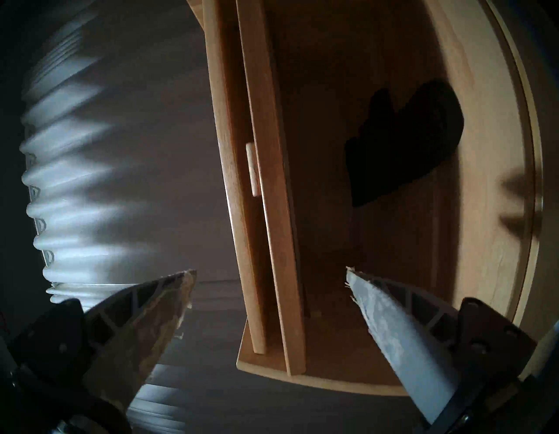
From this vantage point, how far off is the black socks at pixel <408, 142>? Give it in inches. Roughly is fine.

8

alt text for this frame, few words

Gripper over wooden furniture with dark cloth item

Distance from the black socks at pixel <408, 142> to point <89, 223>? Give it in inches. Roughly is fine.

60

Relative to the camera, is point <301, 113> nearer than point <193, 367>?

Yes

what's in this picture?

A dim wrist-camera view of two worn gripper fingers near a wooden piece of furniture holding a dark, soft-looking item, with a ridged grey surface to one side.

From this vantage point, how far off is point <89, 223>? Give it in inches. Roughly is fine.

43

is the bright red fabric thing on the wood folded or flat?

The fabric-like item on the wood is black, not red.

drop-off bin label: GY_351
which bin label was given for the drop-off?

The drop-off bin label is GY_351.

